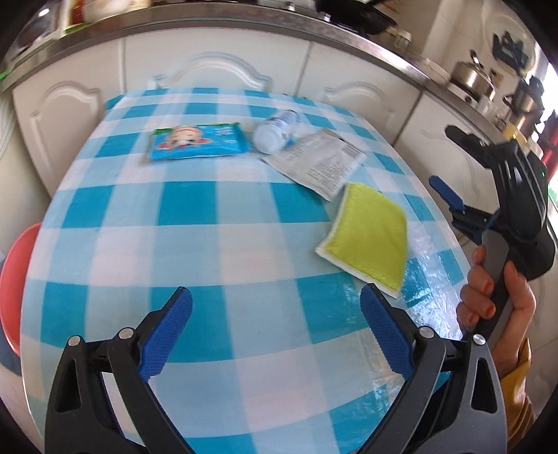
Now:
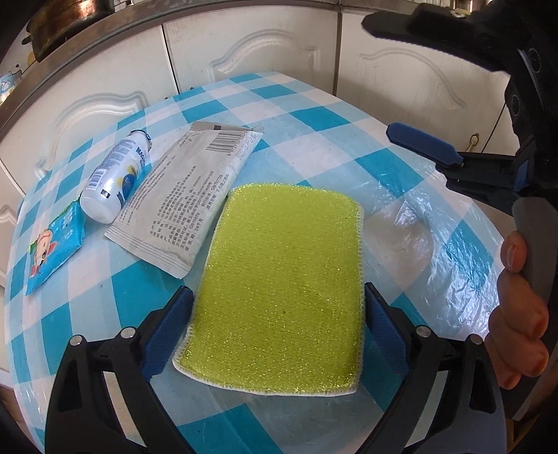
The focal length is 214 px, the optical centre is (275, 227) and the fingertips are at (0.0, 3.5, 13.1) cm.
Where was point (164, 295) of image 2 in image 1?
[313, 207]
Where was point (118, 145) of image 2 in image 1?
[288, 113]
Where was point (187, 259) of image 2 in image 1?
[331, 196]
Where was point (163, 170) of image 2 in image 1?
[311, 146]
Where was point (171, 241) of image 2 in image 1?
[322, 183]
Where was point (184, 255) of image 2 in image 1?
[330, 193]
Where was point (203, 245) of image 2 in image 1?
[339, 193]
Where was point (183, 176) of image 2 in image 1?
[329, 156]
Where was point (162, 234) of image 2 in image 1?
[317, 178]
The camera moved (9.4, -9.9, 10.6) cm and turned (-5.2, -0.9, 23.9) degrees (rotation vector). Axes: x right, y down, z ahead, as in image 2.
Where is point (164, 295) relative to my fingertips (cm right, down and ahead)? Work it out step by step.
In image 1: (313, 207)
Lens distortion: too large to triangulate
Estimated depth ≈ 11.5 cm
Right of the camera ≈ -6.9 cm
Down from the camera ≈ 4.2 cm
From the fingertips = (right, down, depth) − fingertips = (-6.9, 4.2, 11.5) − (0.0, 3.5, 13.1) = (-6.9, 0.7, -1.6) cm
If I closed now, would that point be between the fingertips? no
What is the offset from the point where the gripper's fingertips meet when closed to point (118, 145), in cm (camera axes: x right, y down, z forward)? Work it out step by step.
In image 1: (288, 113)
Lens distortion: too large to triangulate
Estimated depth ≈ 14.6 cm
Right of the camera ≈ -14.5 cm
Down from the camera ≈ -7.5 cm
From the fingertips = (right, down, depth) − fingertips = (-14.5, -7.5, 14.6) − (0.0, 3.5, 13.1) = (-14.5, -11.0, 1.5) cm
If I closed now, would that point be between the fingertips? no
